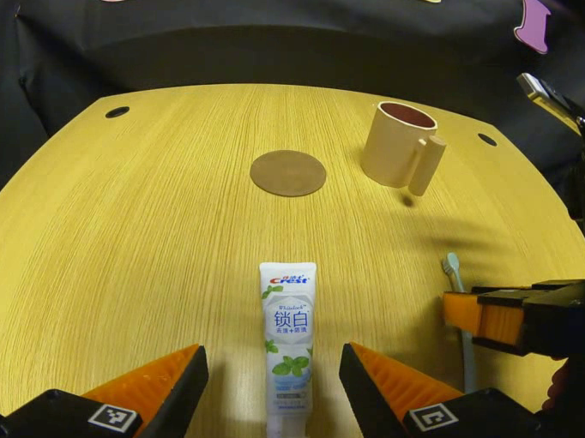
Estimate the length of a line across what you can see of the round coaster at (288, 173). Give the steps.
Physical size: about 8.9 cm
Edges: (250, 173), (326, 173)
Apparent size = 326 - 250 = 76 px
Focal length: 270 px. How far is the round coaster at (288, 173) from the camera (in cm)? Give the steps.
Depth = focal length * physical size / apparent size = 270 * 8.9 / 76 = 31.6 cm
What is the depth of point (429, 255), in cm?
24.5
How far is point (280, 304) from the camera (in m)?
0.189
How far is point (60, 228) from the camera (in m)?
0.228
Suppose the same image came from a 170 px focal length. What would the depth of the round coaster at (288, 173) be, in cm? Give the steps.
Depth = focal length * physical size / apparent size = 170 * 8.9 / 76 = 19.9 cm
